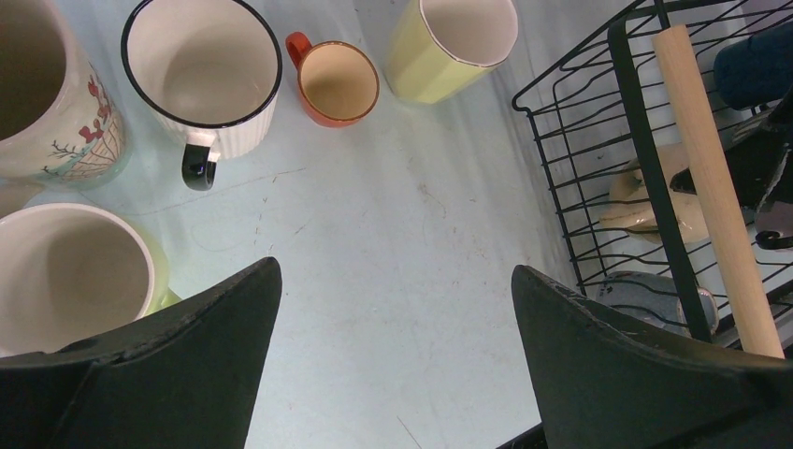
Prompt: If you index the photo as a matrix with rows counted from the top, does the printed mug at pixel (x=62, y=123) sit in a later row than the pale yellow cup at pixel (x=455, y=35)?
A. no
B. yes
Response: B

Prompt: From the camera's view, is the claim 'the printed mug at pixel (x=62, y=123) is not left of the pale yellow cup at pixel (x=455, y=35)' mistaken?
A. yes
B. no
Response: A

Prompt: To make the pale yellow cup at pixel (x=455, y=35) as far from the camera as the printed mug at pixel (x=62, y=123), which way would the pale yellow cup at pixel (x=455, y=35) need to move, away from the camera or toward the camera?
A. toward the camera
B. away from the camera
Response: A

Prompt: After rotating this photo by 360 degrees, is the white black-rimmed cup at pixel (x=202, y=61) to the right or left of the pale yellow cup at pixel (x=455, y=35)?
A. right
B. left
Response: B

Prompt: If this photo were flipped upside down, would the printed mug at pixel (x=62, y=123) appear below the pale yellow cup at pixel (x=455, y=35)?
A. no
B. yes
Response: A

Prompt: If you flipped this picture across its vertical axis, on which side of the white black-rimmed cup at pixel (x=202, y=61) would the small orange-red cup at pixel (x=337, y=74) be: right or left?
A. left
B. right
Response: A

